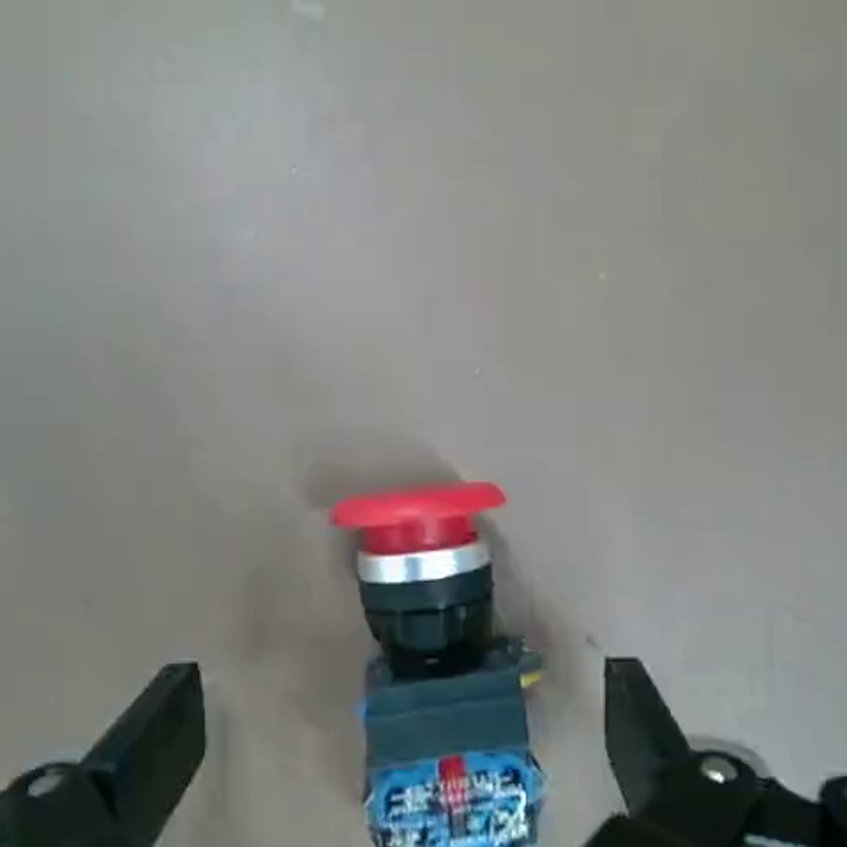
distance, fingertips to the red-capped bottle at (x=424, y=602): 0.03 m
